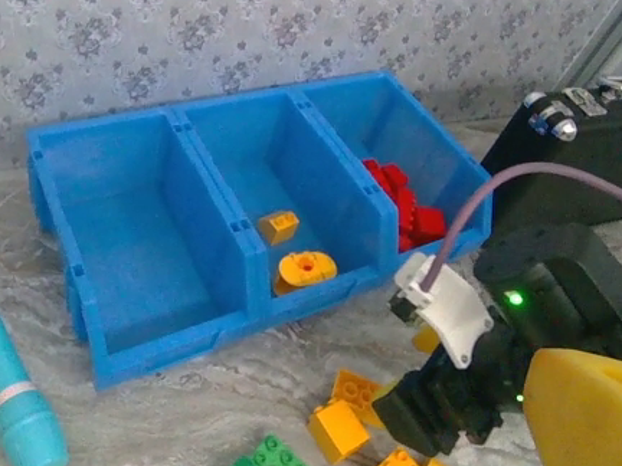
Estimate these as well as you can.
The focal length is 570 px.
To widen the gripper's gap from the teal tube, is a move to the left or to the right needed?
Right

Is the teal tube sitting left or right of the orange lego at pixel (334, 426) in the photo?
Left

Will moving the gripper forward by 0.7 m overshoot the orange lego at pixel (334, 426) at the fingertips? True or false?
True

